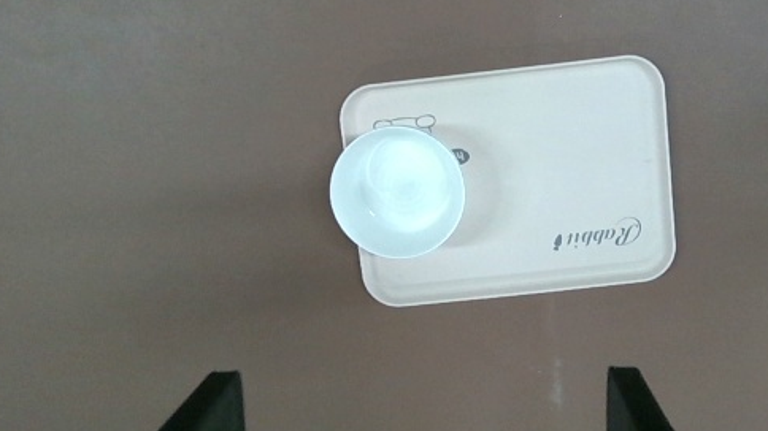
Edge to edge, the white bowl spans 11.9 cm.
